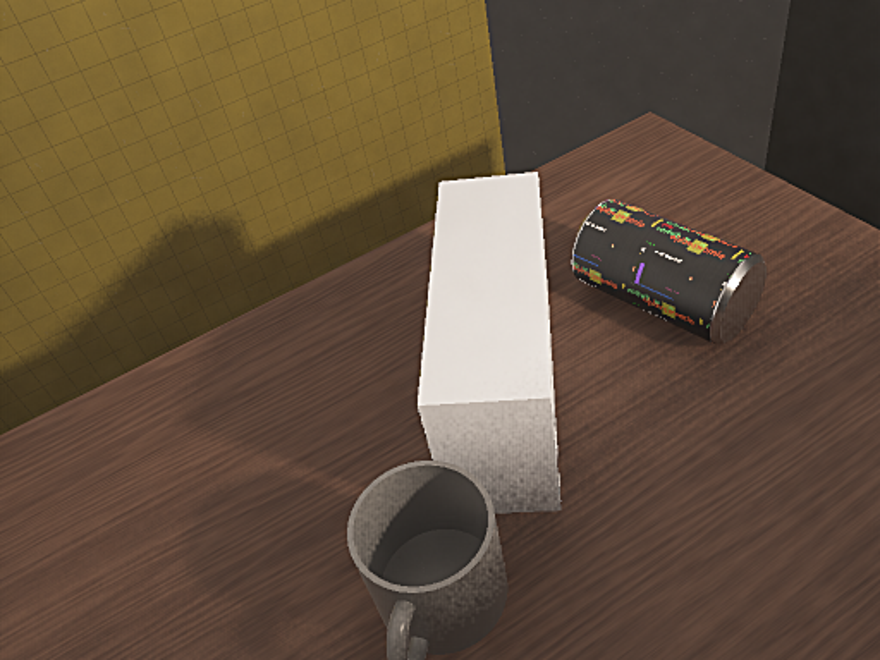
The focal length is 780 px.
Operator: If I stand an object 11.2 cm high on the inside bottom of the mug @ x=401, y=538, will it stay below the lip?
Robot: no
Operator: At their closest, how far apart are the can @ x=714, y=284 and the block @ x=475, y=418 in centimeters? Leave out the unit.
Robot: 1.9
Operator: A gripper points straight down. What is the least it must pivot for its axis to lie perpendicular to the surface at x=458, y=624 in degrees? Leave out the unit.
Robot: 89
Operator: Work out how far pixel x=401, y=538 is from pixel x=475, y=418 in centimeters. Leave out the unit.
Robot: 9.8
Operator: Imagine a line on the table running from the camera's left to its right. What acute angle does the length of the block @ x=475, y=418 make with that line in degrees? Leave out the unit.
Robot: 87
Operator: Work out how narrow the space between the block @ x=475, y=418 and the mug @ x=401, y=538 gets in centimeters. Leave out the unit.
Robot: 1.1
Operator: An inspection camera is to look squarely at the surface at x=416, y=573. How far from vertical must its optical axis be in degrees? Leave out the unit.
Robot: 0
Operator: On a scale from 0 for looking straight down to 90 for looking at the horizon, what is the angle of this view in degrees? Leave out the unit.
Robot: 46
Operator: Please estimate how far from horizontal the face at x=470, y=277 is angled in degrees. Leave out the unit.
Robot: 0
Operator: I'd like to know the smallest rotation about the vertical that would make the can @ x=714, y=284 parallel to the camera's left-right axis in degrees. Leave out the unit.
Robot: 45
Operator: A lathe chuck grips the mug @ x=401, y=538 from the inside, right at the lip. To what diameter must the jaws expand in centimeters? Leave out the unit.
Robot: 7.0
